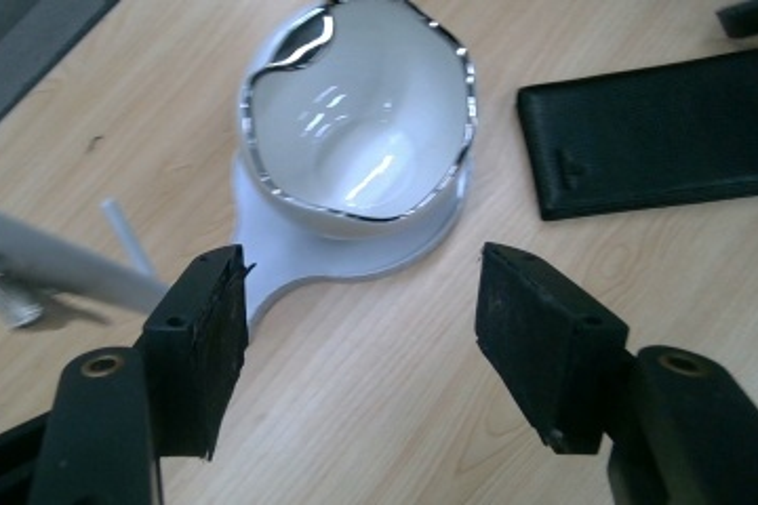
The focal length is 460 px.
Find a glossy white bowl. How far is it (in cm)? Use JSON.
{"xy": [356, 118], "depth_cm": 31.9}
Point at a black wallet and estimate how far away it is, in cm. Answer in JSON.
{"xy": [643, 135], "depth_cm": 28.3}
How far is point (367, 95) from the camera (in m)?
0.312
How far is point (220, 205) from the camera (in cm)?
34.6
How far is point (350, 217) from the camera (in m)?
0.232
